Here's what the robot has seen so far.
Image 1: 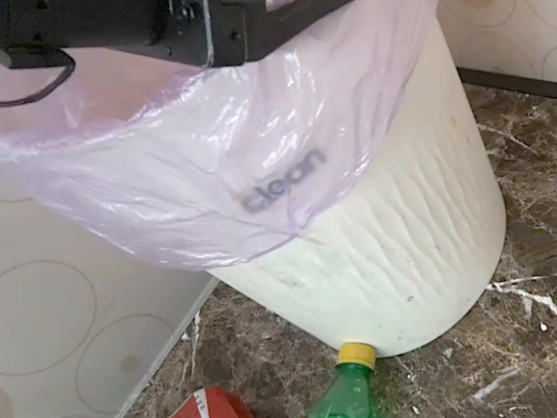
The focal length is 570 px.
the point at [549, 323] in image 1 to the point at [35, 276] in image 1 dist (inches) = 19
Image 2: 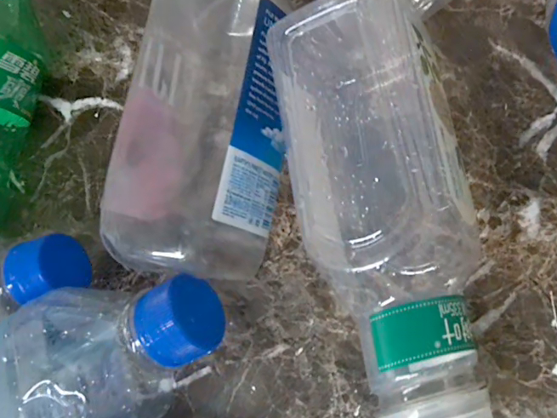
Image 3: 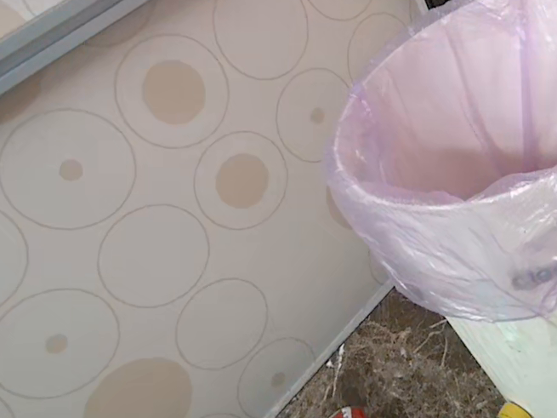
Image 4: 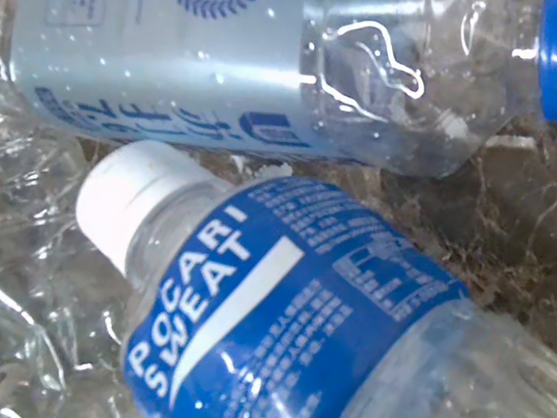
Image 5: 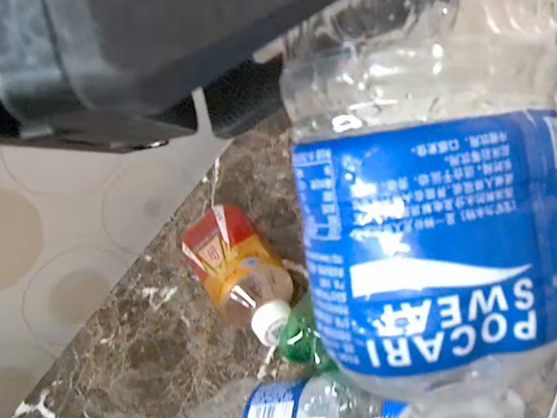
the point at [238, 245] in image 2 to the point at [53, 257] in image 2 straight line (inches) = 4
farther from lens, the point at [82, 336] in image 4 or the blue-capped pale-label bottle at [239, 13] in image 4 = point at [82, 336] in image 4
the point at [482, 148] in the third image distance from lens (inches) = 21
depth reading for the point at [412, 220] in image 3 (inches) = 13
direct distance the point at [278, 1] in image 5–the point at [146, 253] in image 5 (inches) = 23
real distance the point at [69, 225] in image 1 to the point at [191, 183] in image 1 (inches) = 14
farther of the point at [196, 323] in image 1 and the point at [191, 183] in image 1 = point at [196, 323] in image 1
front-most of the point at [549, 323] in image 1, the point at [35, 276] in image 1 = point at [549, 323] in image 1
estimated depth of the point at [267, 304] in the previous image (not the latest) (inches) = 4
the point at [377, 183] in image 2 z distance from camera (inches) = 8
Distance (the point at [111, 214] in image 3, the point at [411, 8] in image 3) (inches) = 16
